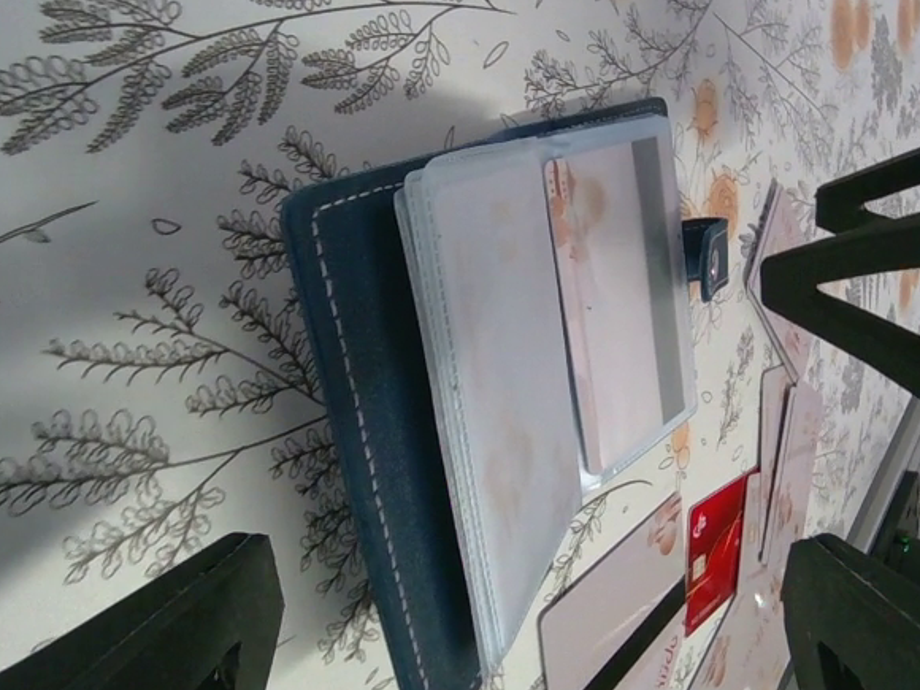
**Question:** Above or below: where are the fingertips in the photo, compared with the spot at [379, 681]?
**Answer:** above

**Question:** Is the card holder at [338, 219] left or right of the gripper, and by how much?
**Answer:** left: 3 cm

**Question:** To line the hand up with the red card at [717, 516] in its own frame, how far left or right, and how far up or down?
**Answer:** right: 8 cm; down: 12 cm

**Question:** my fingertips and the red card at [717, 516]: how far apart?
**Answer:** 21 cm

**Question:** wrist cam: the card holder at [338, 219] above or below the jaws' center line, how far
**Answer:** up: 4 cm

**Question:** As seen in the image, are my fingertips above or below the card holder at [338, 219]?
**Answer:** below

